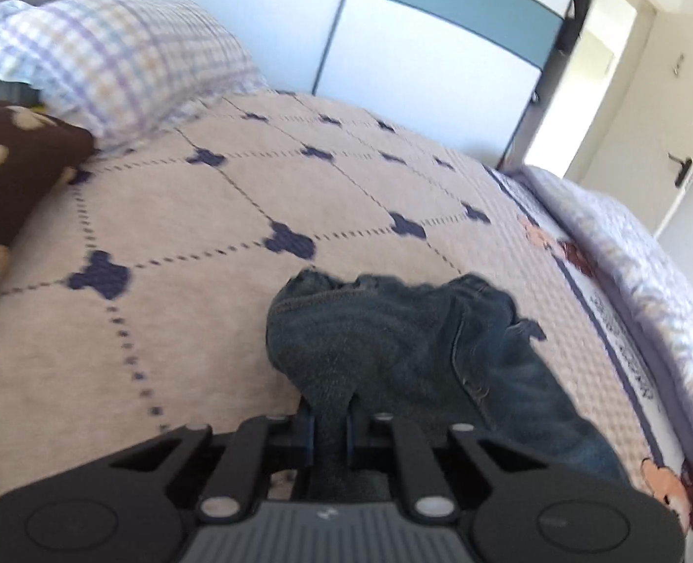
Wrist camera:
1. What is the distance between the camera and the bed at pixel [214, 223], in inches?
14.9 inches.
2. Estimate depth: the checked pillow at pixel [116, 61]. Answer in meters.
0.392 meters.
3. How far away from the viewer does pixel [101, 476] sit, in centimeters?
5.6 centimeters.
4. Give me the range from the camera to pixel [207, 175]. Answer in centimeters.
45.8 centimeters.
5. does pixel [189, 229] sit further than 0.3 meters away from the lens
Yes.
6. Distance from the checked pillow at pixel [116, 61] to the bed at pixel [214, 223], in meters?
0.333 meters.
